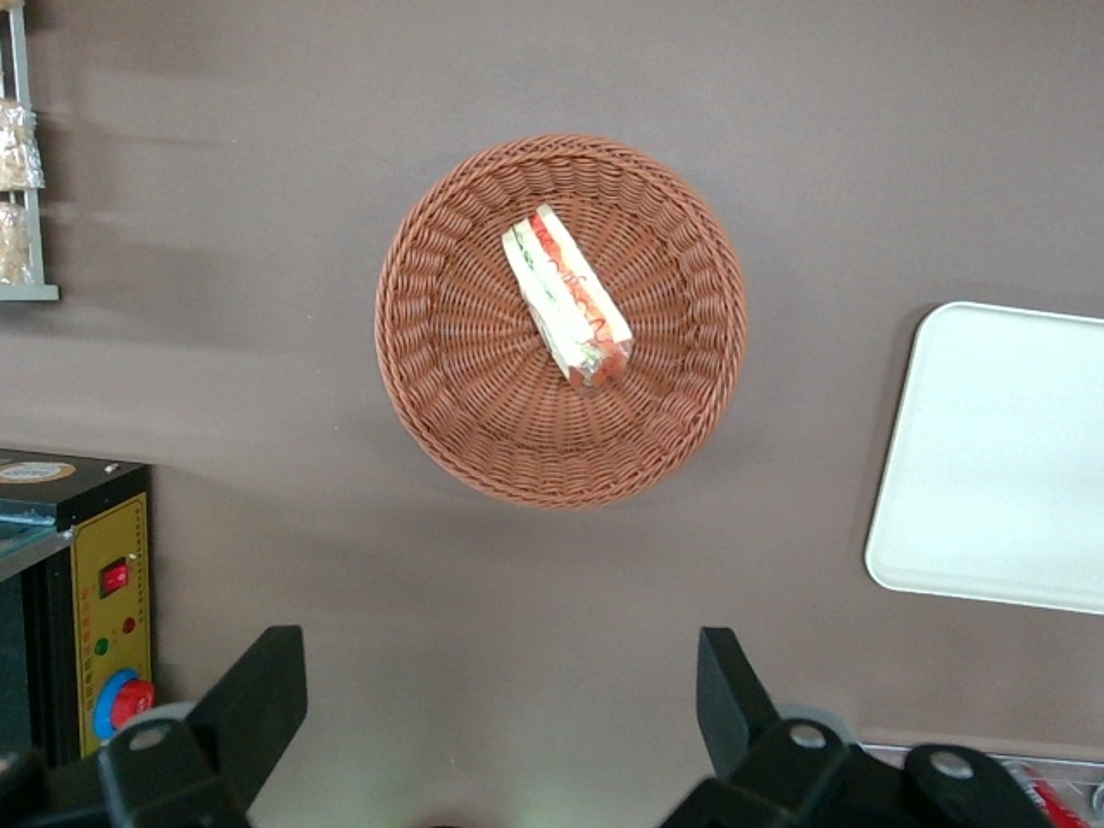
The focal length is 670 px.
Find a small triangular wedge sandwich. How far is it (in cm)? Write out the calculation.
Location: (566, 297)
Edge pixels: (533, 320), (597, 280)
Apparent span = √((597 - 533)² + (320 - 280)²) = 75 px
Physical span ≈ 5.4 cm
Depth = focal length × physical span / apparent span = 670 × 5.4 / 75 = 48.2 cm
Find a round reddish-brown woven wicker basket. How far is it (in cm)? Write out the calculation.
Location: (449, 380)
Edge pixels: (561, 135), (561, 508)
Apparent span = 508 - 135 = 373 px
Physical span ≈ 29.2 cm
Depth = focal length × physical span / apparent span = 670 × 29.2 / 373 = 52.5 cm
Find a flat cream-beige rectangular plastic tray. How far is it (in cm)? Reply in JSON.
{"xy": [1001, 457], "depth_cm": 59.5}
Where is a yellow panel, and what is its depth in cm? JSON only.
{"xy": [78, 595], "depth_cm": 52.6}
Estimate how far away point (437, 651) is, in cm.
64.2
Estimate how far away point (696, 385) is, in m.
0.559
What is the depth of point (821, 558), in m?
0.618
